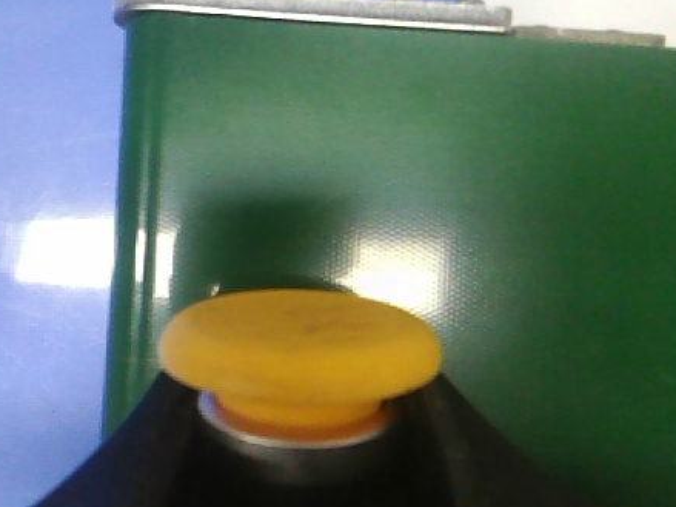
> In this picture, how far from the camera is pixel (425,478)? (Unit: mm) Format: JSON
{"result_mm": 102}
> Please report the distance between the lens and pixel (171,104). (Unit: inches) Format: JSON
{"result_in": 6.0}
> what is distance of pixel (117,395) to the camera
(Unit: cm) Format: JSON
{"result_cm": 15.8}
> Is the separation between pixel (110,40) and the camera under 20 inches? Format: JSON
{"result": true}
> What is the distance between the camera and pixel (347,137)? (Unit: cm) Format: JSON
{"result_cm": 15.6}
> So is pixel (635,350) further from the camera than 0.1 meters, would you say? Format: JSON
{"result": true}
